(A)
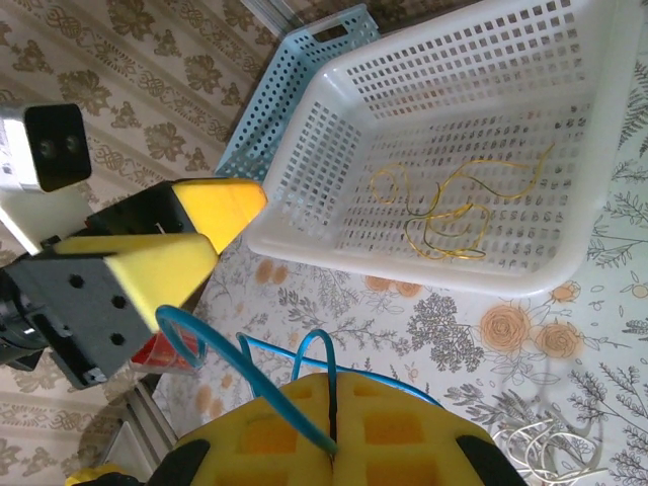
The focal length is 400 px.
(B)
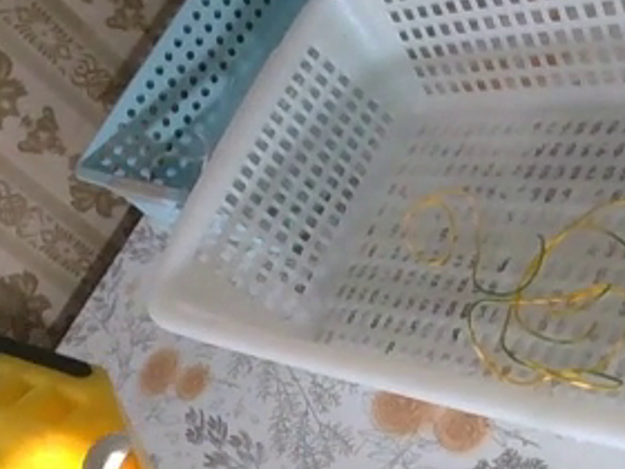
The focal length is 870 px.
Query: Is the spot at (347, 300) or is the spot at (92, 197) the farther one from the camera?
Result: the spot at (92, 197)
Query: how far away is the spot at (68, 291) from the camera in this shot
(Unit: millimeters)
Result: 812 millimetres
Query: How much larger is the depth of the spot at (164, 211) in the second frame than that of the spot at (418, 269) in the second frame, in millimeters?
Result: 127 millimetres
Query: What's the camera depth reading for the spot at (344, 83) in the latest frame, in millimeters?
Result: 597 millimetres
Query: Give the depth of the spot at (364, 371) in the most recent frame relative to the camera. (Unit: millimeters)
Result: 376 millimetres
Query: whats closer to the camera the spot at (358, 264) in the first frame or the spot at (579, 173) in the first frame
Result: the spot at (579, 173) in the first frame
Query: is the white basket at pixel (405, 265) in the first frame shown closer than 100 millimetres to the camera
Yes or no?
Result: no
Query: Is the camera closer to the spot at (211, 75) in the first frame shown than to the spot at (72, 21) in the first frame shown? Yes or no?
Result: no
